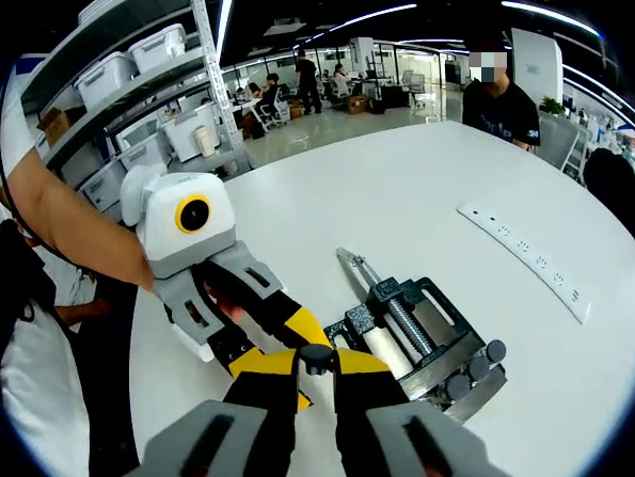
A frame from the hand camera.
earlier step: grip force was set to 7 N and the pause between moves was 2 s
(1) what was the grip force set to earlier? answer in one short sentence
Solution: the grip force was set to 7 N.
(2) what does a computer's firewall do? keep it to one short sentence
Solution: it filters network traffic to block unwanted connections.
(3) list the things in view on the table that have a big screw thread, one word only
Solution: vise
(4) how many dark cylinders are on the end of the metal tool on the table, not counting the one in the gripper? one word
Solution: three
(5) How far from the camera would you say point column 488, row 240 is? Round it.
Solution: 0.3 m
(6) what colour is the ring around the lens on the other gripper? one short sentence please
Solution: the ring around the lens is yellow.
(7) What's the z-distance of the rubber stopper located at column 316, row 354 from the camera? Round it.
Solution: 0.1 m
